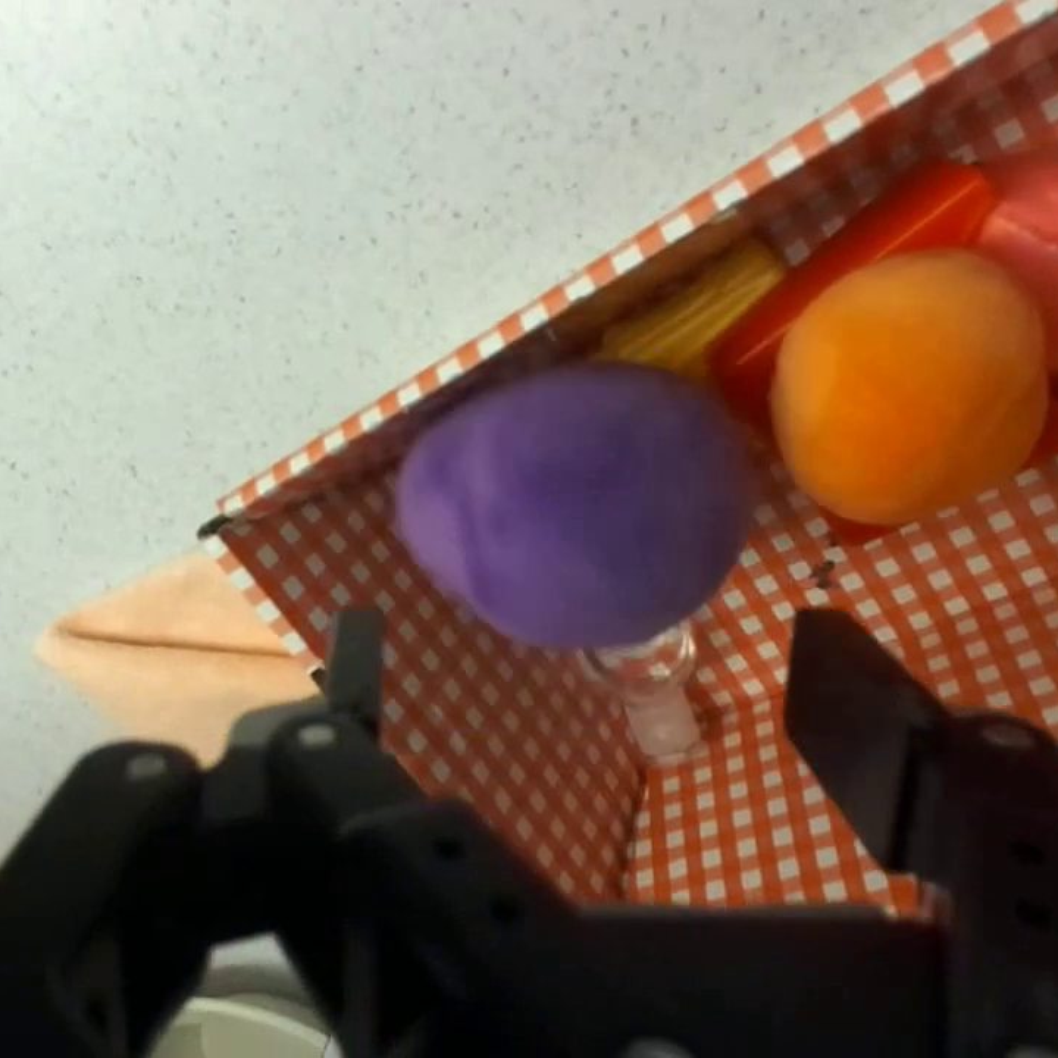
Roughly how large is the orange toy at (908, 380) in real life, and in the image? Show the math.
Physical size ≈ 5.1 cm
Endpoints: (858, 269), (961, 498)
Size in the image = √((961 - 858)² + (498 - 269)²) = 251 px
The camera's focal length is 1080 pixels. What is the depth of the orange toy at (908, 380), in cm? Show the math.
Depth = focal length × physical size / size in the image = 1080 × 5.1 / 251 = 21.9 cm
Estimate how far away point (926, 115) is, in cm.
22.4
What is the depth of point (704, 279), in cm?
28.0
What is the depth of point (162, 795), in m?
0.109
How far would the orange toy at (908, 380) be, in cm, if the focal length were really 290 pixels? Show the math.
Depth = focal length × physical size / size in the image = 290 × 5.1 / 251 = 5.9 cm
